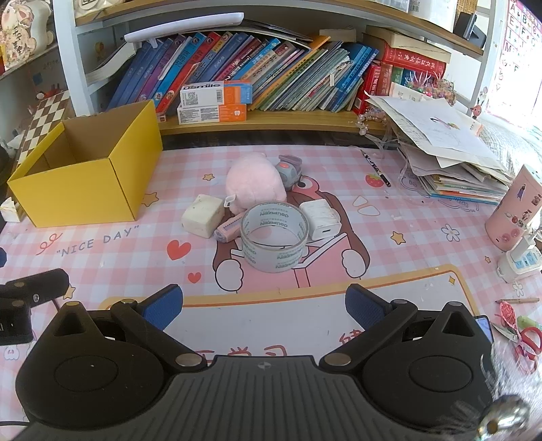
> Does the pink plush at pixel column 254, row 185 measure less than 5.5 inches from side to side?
Yes.
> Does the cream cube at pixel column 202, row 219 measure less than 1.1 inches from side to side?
No.
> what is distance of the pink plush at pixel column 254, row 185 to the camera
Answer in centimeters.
It's about 32.0 centimeters away.
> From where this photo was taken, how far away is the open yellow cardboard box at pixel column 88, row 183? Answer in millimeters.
290 millimeters.
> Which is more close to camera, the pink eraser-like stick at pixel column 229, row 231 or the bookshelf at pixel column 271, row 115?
The pink eraser-like stick is the nearer one.
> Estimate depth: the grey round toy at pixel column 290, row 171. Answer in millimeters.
The depth is 387 millimeters.
